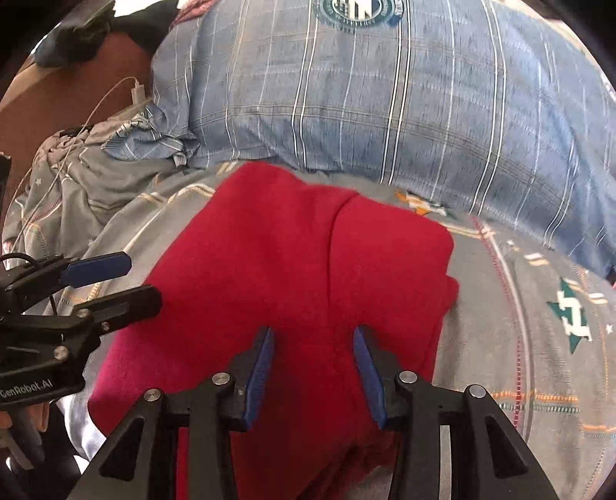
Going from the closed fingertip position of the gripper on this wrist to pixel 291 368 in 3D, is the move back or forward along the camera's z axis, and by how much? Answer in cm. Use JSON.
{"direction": "back", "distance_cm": 2.5}

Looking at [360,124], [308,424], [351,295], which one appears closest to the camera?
[308,424]

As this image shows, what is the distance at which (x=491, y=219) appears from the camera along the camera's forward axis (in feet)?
0.909

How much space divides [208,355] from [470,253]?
249 millimetres

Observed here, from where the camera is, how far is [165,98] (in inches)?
13.27

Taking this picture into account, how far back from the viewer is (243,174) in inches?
6.98

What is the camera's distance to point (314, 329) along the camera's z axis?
0.115 meters

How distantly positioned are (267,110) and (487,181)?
0.356 meters

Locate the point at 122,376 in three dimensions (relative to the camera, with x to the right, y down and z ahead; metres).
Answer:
(-0.108, 0.060, 0.095)

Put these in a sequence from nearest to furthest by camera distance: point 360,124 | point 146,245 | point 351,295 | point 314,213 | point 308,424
point 308,424 < point 351,295 < point 314,213 < point 146,245 < point 360,124

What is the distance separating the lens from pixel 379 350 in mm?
90

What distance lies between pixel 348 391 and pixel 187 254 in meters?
0.121

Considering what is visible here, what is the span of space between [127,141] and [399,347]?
0.536 m

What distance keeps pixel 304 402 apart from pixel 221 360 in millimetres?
45

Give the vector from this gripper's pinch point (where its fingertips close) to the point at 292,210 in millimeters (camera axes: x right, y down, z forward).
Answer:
(-13, -76, 23)

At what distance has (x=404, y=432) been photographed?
0.053 m

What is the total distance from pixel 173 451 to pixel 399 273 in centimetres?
13.0

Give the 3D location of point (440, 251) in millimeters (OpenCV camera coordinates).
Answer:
(78, -12, 128)

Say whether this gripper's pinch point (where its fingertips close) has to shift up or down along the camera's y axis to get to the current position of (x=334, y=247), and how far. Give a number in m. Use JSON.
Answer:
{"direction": "up", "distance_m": 0.050}

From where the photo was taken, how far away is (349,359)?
0.105m

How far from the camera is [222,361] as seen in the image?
106 millimetres

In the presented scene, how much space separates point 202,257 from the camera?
0.433 ft

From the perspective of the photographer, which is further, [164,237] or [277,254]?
[164,237]

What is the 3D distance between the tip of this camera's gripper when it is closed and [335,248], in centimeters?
5.2

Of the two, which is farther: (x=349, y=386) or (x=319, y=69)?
(x=319, y=69)

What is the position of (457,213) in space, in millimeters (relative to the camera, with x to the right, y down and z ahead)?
(202, -79, 274)

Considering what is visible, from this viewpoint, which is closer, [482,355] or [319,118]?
[482,355]
